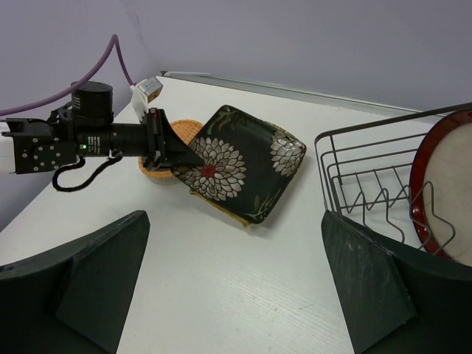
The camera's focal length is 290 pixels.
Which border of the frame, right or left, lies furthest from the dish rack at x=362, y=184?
left
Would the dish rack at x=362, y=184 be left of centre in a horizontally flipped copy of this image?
yes
